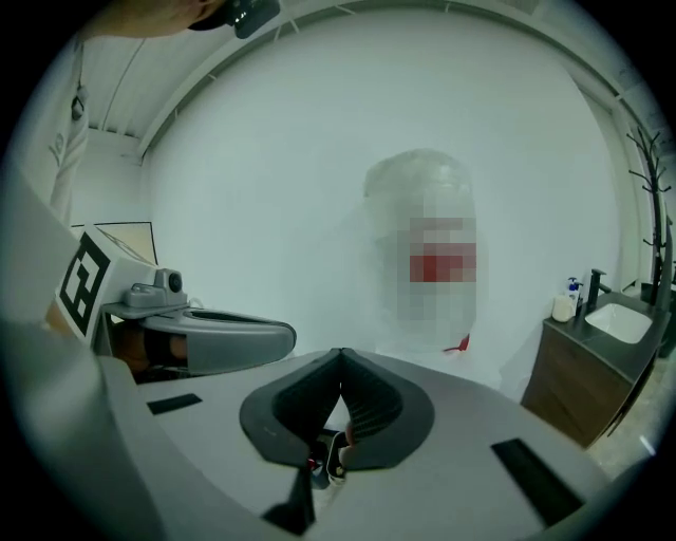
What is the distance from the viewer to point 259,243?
0.581 m

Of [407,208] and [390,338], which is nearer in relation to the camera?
[407,208]

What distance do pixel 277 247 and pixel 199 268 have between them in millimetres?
555

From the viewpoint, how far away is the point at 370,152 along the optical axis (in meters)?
0.453

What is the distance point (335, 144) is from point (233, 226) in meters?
0.528

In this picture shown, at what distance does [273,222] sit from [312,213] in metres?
0.161

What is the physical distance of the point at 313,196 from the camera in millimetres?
511

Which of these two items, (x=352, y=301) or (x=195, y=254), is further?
(x=195, y=254)

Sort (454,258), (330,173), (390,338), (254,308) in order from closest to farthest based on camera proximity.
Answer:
1. (454,258)
2. (390,338)
3. (330,173)
4. (254,308)

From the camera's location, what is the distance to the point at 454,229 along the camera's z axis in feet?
0.788

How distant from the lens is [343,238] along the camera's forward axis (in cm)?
50.1

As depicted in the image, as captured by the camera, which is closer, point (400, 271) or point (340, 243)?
point (400, 271)

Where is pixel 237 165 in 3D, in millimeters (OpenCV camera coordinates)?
(-472, -480, 587)

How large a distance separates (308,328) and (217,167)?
0.913 metres

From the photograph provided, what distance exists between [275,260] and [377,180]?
1.453 ft

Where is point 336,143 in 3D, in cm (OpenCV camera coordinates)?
(-1.0, -44.0, 47.3)

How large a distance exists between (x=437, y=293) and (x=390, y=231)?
0.472 feet

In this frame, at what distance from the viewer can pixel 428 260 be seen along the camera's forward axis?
25.8cm

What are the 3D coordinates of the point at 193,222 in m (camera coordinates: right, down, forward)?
(-0.820, -0.264, 0.697)

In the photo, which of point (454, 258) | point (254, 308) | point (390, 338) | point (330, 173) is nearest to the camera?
point (454, 258)

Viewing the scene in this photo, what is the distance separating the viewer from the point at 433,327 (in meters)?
0.284

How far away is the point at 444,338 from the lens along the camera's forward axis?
0.288 meters

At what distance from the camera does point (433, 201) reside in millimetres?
246
